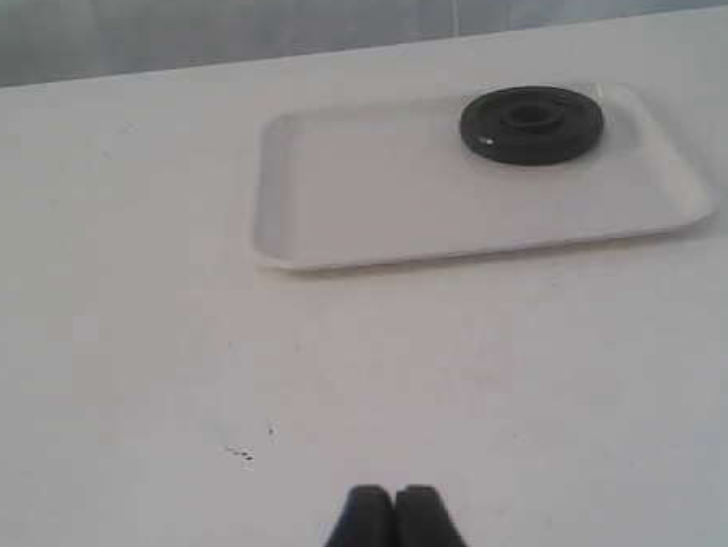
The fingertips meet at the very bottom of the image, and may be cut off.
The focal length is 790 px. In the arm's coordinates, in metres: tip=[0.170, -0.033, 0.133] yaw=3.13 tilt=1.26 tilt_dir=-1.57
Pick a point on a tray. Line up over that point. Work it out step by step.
Tray: pixel (384, 190)
Going straight down, the gripper lands: below the picture
Offset right in the picture ≈ -0.005 m
Offset up in the picture ≈ 0.360 m
Picture right, in the arm's axes = (cos(yaw), sin(yaw)) = (cos(3.13), sin(3.13)) = (-1.000, 0.012)
Picture up, in the arm's axes = (-sin(yaw), cos(yaw)) = (-0.012, -1.000)
Move = offset right × picture right + offset up × picture up = -0.005 × (-1.000, 0.012) + 0.360 × (-0.012, -1.000) = (0.001, -0.360) m
Target = tip + move = (0.170, -0.033) + (0.001, -0.360) = (0.171, -0.393) m
Distance to move = √(0.001² + (-0.360)²) = 0.360 m
Already lined up (within 0.02 m)? 0.360 ≥ 0.02, so no
